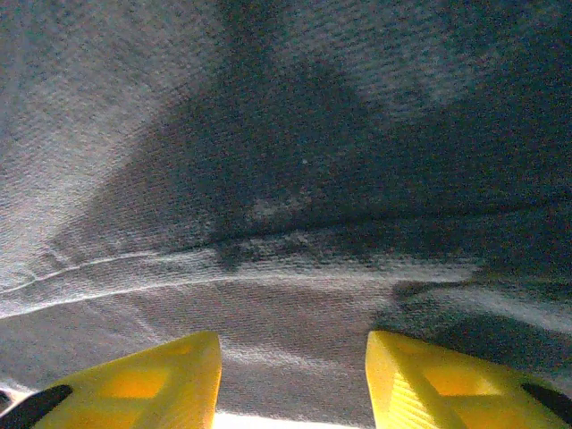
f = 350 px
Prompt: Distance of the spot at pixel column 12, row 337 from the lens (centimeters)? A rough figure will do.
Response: 20

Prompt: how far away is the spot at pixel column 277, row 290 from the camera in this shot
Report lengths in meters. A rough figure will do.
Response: 0.10

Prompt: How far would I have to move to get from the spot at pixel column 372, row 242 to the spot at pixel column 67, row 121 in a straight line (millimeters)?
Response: 74

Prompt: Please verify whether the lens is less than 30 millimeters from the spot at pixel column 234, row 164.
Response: no

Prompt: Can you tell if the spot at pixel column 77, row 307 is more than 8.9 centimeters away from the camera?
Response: yes

